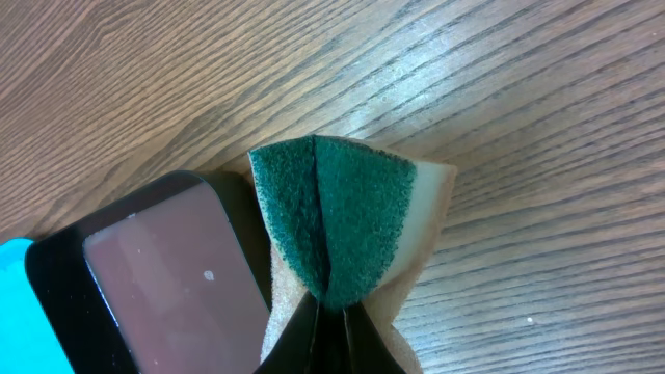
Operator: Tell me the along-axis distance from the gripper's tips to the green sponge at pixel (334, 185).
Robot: 0.6 centimetres
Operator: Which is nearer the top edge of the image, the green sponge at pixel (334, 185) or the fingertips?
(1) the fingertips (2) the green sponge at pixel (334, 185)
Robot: 2
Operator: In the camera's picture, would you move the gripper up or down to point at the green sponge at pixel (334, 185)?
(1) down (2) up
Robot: 2
